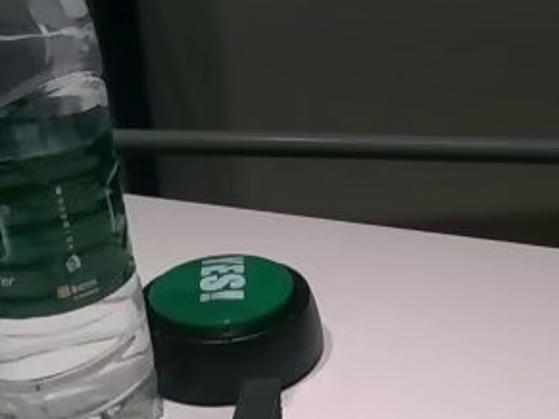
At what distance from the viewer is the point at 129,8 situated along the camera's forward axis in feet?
3.209

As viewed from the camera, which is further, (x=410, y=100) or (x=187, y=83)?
(x=187, y=83)

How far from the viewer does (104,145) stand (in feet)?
0.871

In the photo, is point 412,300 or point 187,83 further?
point 187,83

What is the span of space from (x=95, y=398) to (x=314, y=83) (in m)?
0.700

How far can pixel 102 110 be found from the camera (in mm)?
264

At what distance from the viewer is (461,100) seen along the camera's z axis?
898 mm

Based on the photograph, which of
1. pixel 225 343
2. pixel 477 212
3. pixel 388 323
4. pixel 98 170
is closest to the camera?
pixel 98 170

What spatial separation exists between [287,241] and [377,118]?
1.656 feet

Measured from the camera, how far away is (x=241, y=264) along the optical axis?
0.352 m

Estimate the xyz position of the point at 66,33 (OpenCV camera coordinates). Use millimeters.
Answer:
(-63, -52, 247)

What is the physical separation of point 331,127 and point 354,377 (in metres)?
0.652

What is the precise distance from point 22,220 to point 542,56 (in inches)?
28.78

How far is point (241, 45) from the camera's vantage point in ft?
3.106

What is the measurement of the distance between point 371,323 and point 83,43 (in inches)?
7.42

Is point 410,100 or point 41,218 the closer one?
point 41,218

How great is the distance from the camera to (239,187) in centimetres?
103.6

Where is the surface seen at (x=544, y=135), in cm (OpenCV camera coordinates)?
(31.6, -8.9, 88.8)

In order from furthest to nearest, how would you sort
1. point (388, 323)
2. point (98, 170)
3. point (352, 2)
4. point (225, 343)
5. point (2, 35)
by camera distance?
point (352, 2)
point (388, 323)
point (225, 343)
point (98, 170)
point (2, 35)

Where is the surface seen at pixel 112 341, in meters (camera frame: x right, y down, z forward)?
(-0.060, 0.048, 0.282)

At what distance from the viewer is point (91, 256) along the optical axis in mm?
266

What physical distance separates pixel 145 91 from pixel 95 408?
2.527 ft

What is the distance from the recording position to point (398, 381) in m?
0.324
